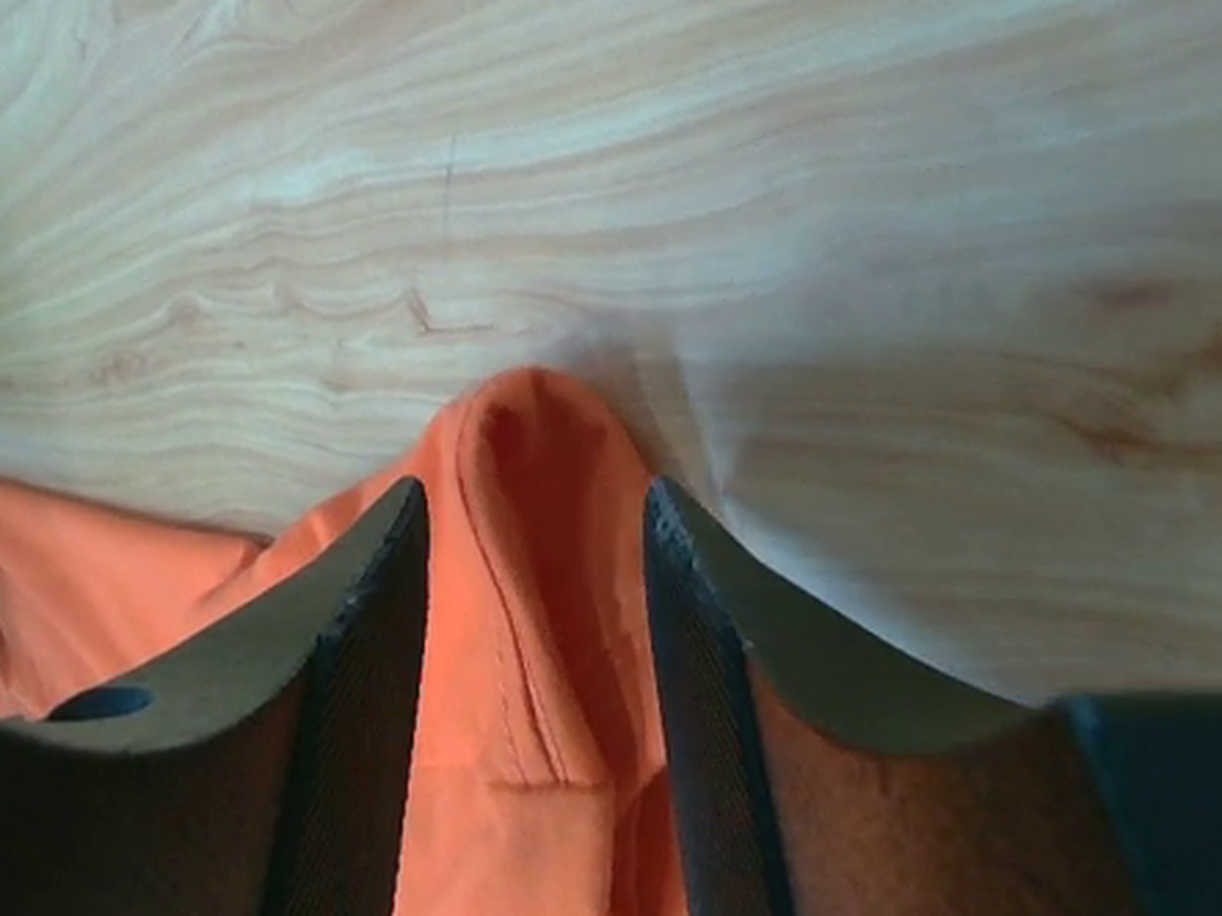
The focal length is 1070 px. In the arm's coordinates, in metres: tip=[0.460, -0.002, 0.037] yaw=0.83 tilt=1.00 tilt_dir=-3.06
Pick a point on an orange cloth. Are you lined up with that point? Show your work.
Orange cloth: at (542, 900)
Where the gripper would land if lowered straight down: (617, 478)
Offset right in the picture ≈ -0.002 m
Offset up in the picture ≈ -0.070 m
Picture right, in the arm's axes = (cos(yaw), sin(yaw)) = (cos(0.83), sin(0.83)) = (0.675, 0.738)
Picture up, in the arm's axes = (-sin(yaw), cos(yaw)) = (-0.738, 0.675)
Move = offset right · picture right + offset up · picture up = -0.002 · (0.675, 0.738) + (-0.070) · (-0.738, 0.675) = (0.050, -0.049) m
New position = tip + move = (0.460, -0.002) + (0.050, -0.049) = (0.510, -0.051) m
Distance to move = √(0.050² + (-0.049)²) = 0.070 m
Lined up (within 0.02 m)? 0.070 ≥ 0.02, so no
